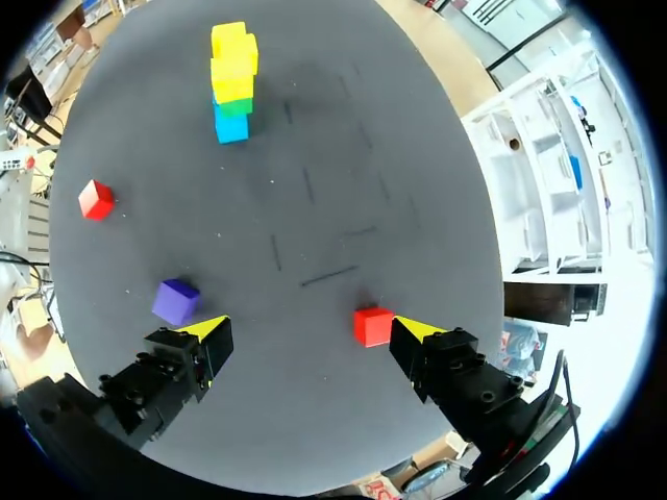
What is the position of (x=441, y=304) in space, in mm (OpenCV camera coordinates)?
(154, 78, 241)

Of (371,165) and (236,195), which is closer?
(236,195)

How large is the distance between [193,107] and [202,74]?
6.2cm

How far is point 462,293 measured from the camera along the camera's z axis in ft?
0.822

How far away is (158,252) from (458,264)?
35.0 cm

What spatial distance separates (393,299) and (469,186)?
210 mm

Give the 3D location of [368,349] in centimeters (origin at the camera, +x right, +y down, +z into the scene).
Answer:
(5.3, 11.5, 21.4)

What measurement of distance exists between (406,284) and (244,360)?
0.190m

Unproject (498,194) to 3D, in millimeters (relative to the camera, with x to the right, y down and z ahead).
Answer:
(1196, -326, 1085)

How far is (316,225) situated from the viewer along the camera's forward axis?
0.692 feet

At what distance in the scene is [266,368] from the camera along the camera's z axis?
189 millimetres

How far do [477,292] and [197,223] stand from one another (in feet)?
1.209

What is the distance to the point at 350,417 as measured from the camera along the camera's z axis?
20.4cm

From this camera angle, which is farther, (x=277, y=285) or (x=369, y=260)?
(x=369, y=260)

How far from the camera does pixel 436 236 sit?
244 millimetres

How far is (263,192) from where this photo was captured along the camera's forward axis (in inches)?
7.93

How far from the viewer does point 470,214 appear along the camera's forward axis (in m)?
0.264

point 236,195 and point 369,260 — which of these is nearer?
point 236,195

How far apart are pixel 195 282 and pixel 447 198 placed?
0.311 m

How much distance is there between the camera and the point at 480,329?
260 millimetres

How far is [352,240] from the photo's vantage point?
0.219 m
